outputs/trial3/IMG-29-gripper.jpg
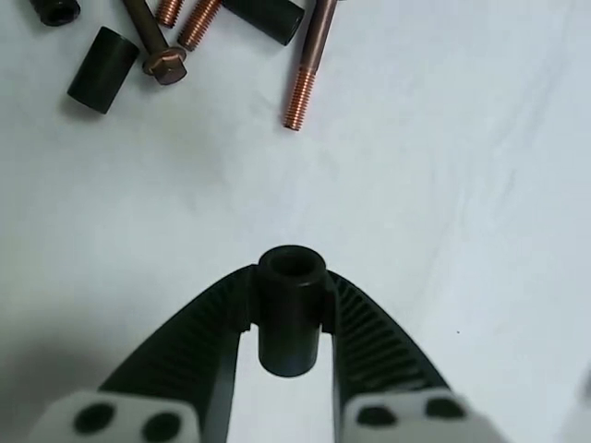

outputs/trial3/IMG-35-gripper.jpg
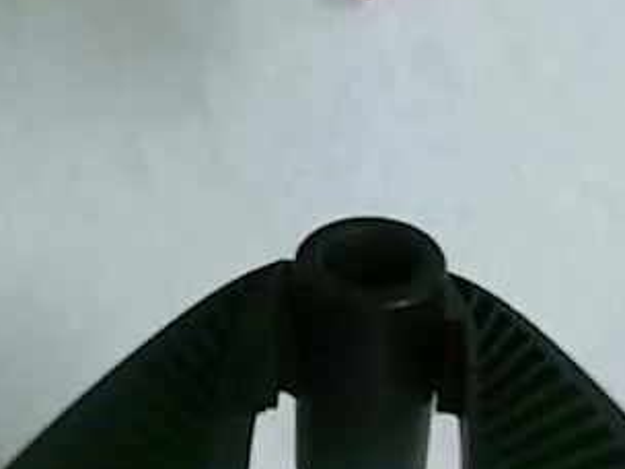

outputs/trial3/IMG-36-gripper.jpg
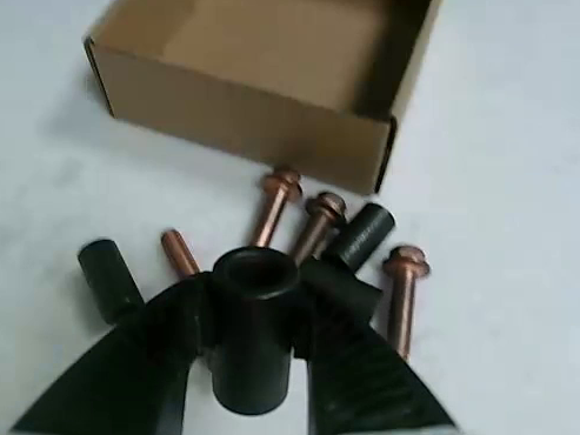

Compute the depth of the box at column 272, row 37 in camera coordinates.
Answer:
That's 32.3 centimeters.
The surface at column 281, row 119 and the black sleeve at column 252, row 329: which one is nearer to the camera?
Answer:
The black sleeve at column 252, row 329 is nearer the lens.
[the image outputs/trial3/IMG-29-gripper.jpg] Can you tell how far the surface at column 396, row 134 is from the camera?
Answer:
21.2 centimeters or so.
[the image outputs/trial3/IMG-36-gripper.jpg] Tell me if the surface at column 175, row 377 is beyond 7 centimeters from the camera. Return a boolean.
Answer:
True
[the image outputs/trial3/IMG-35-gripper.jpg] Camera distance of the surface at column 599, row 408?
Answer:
That's 10.4 centimeters.
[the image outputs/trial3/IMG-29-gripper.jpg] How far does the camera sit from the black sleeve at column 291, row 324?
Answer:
Maybe 12.6 centimeters.
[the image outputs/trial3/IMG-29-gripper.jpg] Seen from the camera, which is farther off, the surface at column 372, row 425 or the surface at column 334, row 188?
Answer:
Farther: the surface at column 334, row 188
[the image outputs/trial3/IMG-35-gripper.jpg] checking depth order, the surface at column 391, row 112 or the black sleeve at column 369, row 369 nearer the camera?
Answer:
Pretty sure it's the black sleeve at column 369, row 369.
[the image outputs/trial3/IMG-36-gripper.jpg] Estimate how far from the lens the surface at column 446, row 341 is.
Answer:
22.6 centimeters or so.
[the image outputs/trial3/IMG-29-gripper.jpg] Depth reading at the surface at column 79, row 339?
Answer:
I'd estimate 20.6 centimeters.
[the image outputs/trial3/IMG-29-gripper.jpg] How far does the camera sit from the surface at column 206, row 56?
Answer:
Looks like 19.8 centimeters.
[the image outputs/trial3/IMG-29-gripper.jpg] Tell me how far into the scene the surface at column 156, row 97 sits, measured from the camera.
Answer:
It's 19.8 centimeters away.
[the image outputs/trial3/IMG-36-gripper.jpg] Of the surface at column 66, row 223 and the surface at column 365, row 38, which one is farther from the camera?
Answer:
The surface at column 365, row 38 is the farther one.
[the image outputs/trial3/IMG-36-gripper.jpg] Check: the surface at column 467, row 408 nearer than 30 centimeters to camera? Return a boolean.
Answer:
True
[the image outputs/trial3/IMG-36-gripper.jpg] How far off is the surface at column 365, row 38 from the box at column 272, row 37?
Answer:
Best guess: 5.6 centimeters.
